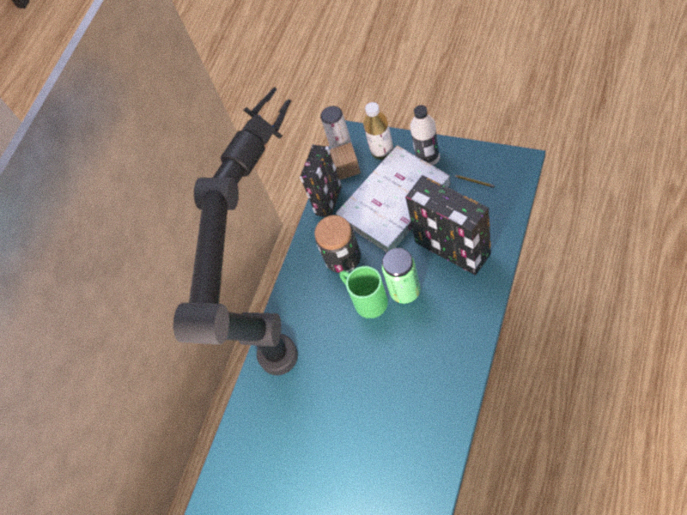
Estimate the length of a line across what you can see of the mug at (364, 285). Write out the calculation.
Physical size ~ 11.5 cm
Edge pixels: (356, 268), (378, 315)
Apparent size = sqrt((378 - 356)**2 + (315 - 268)**2) = 52 px
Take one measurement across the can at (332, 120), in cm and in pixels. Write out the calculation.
Physical size ~ 10.0 cm
Edge pixels: (328, 106), (341, 145)
Apparent size = sqrt((341 - 328)**2 + (145 - 106)**2) = 41 px
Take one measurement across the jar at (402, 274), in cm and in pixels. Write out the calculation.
Physical size ~ 6.5 cm
Edge pixels: (385, 280), (416, 271)
Apparent size = sqrt((416 - 385)**2 + (280 - 271)**2) = 32 px
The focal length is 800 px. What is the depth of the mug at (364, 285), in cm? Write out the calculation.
Distance from the camera = focal length * physical size / apparent size = 800 * 11.5 / 52 = 176.9 cm
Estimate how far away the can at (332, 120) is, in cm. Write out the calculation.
Distance from the camera = focal length * physical size / apparent size = 800 * 10.0 / 41 = 195.1 cm
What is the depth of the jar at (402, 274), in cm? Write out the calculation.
Distance from the camera = focal length * physical size / apparent size = 800 * 6.5 / 32 = 162.5 cm
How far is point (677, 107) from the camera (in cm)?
261.9
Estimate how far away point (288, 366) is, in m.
1.680
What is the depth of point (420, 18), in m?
3.013
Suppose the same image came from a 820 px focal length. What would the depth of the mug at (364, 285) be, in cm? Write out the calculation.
Distance from the camera = focal length * physical size / apparent size = 820 * 11.5 / 52 = 181.3 cm
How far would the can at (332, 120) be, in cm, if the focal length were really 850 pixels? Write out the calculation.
Distance from the camera = focal length * physical size / apparent size = 850 * 10.0 / 41 = 207.3 cm
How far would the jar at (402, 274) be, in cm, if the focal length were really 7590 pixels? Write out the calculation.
Distance from the camera = focal length * physical size / apparent size = 7590 * 6.5 / 32 = 1541.7 cm
